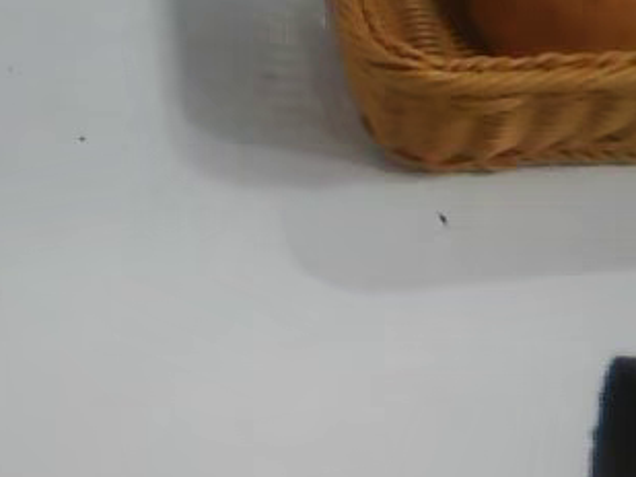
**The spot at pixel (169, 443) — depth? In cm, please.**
The camera is 39.1 cm from the spot at pixel (169, 443).

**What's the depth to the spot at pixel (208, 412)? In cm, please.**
That's 40.0 cm.

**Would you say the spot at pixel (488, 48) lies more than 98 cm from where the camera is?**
no

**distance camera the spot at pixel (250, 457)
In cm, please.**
I'd say 39.0 cm.

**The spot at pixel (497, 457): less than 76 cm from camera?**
yes

